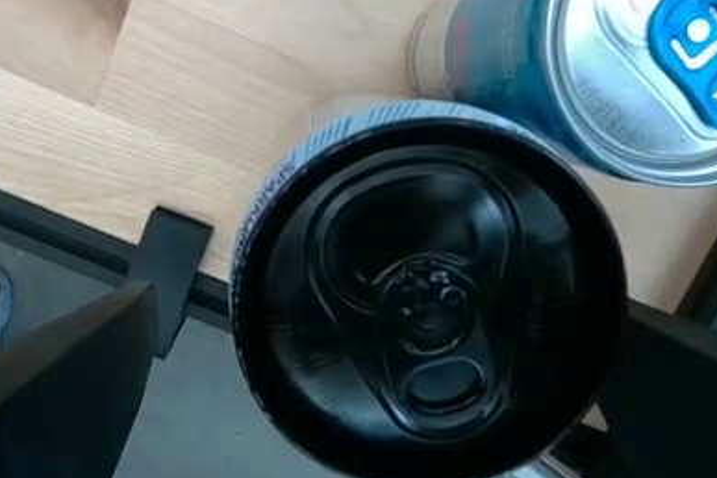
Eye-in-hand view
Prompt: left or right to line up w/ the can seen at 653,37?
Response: right

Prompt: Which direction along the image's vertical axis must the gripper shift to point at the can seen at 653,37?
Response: up

